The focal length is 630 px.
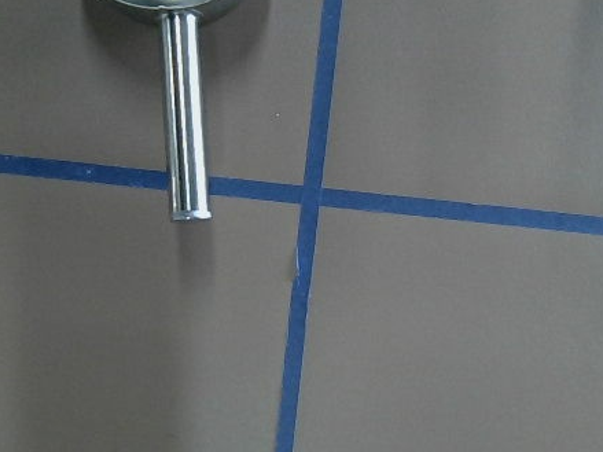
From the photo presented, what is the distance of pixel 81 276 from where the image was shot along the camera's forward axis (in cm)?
33.9

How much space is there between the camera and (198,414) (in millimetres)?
343

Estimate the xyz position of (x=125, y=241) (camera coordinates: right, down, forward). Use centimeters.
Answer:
(-9.4, 0.8, 33.9)

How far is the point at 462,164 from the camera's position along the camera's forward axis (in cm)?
34.5

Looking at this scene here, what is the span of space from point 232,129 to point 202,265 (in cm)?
7.4

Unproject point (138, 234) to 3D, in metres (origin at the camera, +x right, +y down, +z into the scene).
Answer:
(-0.087, 0.004, 0.340)

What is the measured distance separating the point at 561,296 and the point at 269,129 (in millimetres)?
184

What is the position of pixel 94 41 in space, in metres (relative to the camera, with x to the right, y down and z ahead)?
(-0.108, -0.096, 0.336)

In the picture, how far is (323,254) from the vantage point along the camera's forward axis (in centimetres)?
34.4

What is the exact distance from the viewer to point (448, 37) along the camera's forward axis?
0.343 m

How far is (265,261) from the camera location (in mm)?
343

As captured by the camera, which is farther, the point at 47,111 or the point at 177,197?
the point at 47,111

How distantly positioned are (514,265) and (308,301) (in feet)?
0.377

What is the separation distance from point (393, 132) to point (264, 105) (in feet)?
0.231

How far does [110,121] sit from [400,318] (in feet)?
0.614

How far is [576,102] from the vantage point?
34.7 centimetres

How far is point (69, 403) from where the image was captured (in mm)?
340

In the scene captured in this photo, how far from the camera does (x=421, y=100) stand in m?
0.344

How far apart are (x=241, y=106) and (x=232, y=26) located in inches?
1.63

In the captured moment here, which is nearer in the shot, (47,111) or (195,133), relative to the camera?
(195,133)

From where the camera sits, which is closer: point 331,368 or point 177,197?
point 177,197
